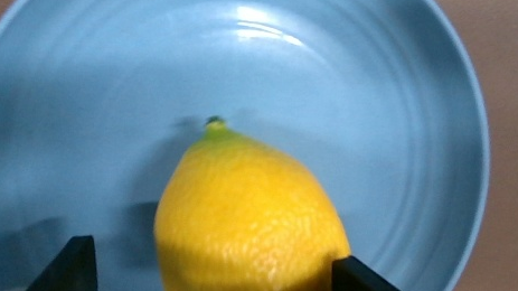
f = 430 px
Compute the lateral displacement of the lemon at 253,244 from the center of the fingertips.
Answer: 1.2 centimeters to the right
